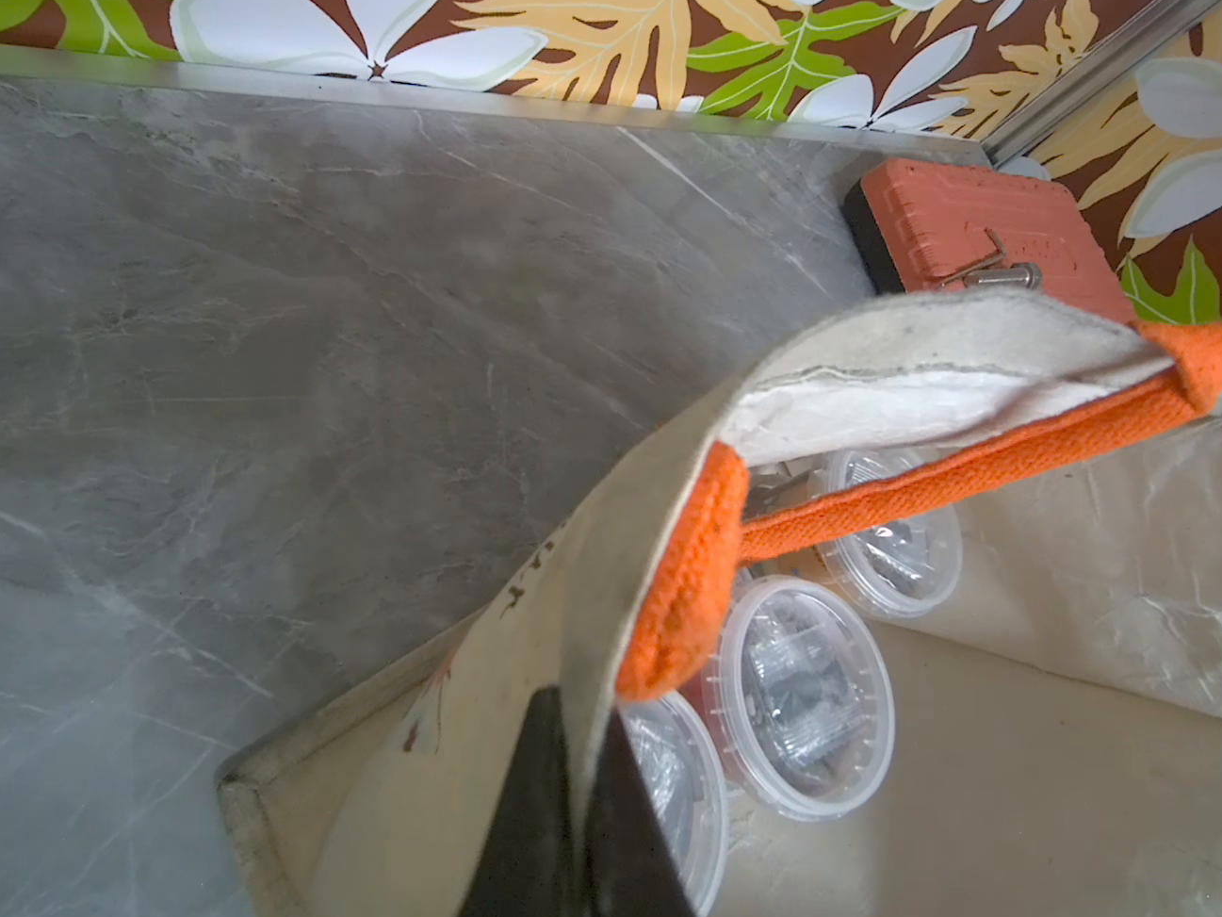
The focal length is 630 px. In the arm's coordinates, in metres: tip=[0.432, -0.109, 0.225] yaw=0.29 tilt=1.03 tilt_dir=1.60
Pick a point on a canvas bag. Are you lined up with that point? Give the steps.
Canvas bag: pixel (1184, 759)
Spot straight below the gripper: (373, 745)
Gap right in the picture ≈ 0.267 m
Gap up in the picture ≈ -0.004 m
Picture right, in the arm's axes = (cos(yaw), sin(yaw)) = (cos(0.29), sin(0.29)) = (0.958, 0.286)
Picture up, in the arm's axes = (-sin(yaw), cos(yaw)) = (-0.286, 0.958)
Move = gap right × picture right + gap up × picture up = 0.267 × (0.958, 0.286) + (-0.004) × (-0.286, 0.958) = (0.257, 0.073) m
Goal = tip + move = (0.432, -0.109) + (0.257, 0.073) = (0.689, -0.036) m
Length of the move = √(0.257² + 0.073²) = 0.267 m
Lined up (within 0.02 m)? 0.267 ≥ 0.02, so no
